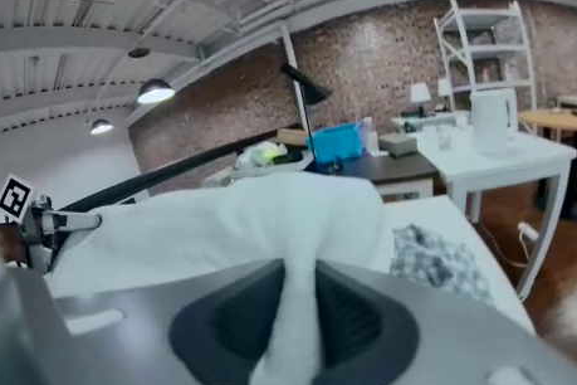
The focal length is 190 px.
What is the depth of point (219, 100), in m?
3.428
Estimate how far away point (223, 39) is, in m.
3.074
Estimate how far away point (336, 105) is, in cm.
272.9
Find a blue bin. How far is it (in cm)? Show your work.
Location: (338, 142)
Opposite edges: (315, 147), (360, 139)
Size in pixels = √((360 − 315)² + (147 − 139)²) = 46 px
Actual size ≈ 24.6 cm
Depth = focal length × actual size / size in pixels = 190 × 24.6 / 46 = 101.6 cm
